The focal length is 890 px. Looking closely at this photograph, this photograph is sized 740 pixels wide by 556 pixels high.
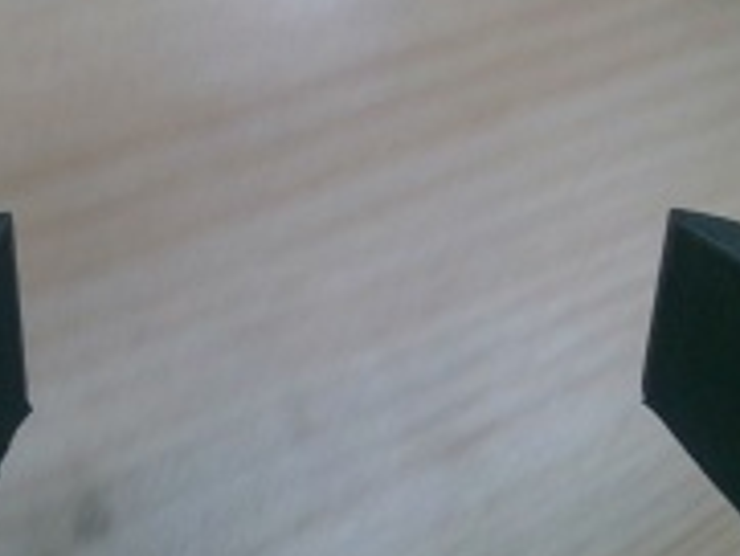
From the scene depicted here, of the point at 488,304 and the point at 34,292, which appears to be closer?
the point at 34,292

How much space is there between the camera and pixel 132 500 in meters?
0.13

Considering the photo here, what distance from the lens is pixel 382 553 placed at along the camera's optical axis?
13.9 centimetres

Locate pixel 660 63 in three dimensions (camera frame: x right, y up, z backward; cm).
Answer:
(6.6, 5.0, -21.4)

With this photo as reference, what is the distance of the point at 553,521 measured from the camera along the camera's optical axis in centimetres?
14.8

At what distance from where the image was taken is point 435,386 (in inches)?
6.14

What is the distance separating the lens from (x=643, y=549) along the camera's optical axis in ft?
0.49

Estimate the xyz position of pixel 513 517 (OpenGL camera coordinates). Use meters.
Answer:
(0.022, -0.038, -0.147)

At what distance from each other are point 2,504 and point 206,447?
0.03 metres

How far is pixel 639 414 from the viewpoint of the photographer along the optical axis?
6.40 inches

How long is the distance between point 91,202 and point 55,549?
63 millimetres

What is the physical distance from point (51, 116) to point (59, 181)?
0.053 ft

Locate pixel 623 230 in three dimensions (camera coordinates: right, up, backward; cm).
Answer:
(4.9, 1.0, -18.4)

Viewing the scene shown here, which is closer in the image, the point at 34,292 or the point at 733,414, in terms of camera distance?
the point at 733,414

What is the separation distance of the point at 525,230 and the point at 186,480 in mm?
82

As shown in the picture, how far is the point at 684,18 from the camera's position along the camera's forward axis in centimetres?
22.5

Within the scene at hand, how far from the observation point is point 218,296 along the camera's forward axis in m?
0.15

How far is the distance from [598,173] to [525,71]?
30mm

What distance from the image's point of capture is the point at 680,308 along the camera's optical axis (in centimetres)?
10.3

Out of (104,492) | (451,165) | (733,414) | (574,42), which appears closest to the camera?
(733,414)

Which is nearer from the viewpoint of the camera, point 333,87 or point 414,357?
point 414,357

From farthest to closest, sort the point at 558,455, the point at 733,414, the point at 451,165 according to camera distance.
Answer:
the point at 451,165 > the point at 558,455 > the point at 733,414
